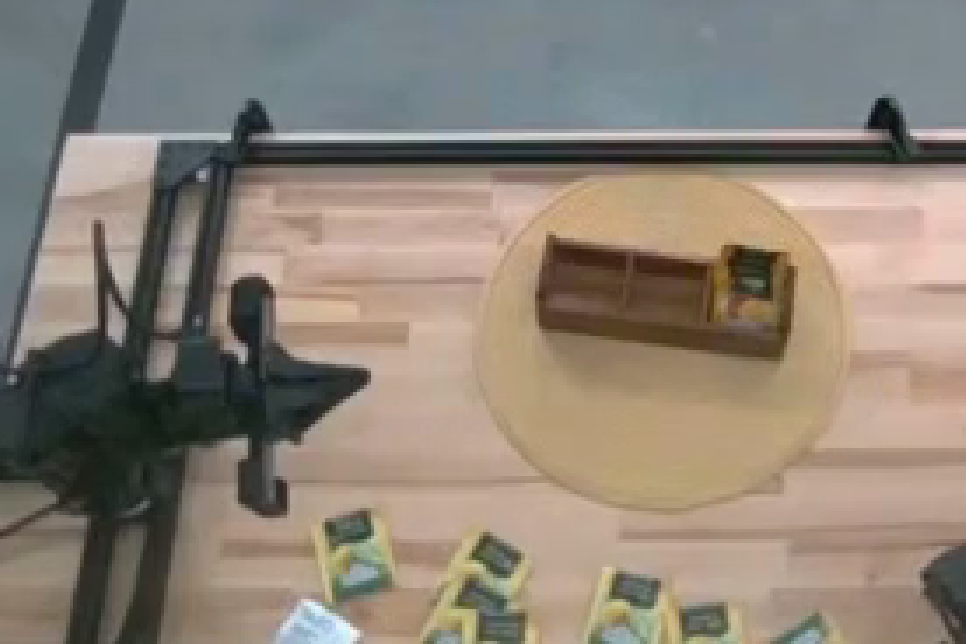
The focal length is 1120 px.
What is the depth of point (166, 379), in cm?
85.5
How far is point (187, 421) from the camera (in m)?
0.832
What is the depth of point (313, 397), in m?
0.851
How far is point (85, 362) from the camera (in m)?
0.780
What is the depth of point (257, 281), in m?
0.872
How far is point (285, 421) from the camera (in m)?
0.852
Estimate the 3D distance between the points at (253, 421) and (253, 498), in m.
0.062
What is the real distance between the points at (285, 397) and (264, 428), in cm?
2.8
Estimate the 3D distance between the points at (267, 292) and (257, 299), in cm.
3.0
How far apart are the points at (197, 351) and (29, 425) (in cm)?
16.6
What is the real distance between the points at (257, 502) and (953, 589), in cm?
53.6
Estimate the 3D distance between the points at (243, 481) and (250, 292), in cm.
15.1
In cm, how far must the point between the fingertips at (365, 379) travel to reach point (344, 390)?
1.8
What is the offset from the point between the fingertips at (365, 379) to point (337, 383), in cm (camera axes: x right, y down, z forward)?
-2.0, 0.2, -0.8
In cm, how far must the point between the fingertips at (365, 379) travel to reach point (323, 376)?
3.2
